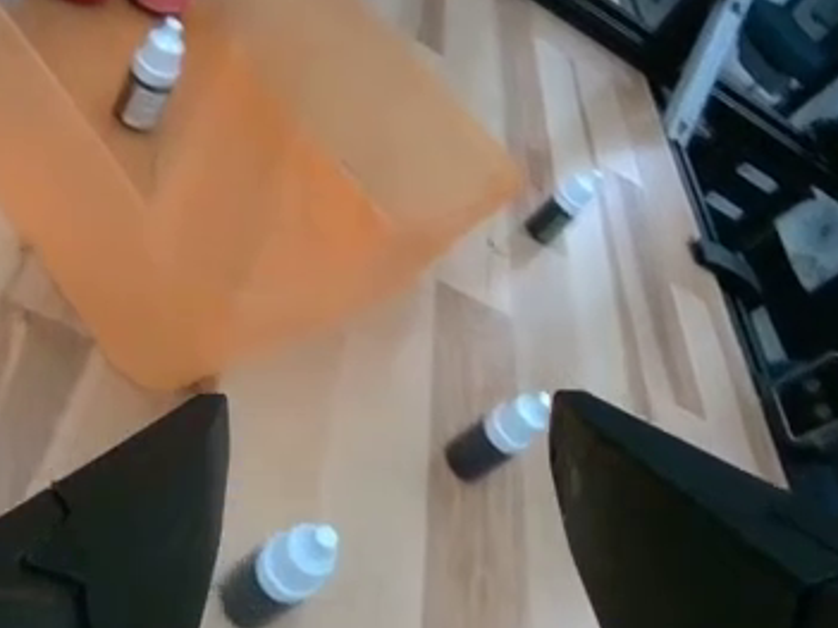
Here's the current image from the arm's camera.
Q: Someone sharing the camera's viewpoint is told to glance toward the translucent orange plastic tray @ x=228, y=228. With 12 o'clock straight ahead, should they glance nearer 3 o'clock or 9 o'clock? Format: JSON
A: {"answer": "9 o'clock"}
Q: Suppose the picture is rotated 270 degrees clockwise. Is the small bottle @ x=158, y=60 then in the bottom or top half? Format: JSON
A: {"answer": "bottom"}
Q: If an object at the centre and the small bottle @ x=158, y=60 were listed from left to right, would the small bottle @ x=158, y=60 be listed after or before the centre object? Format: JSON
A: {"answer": "before"}
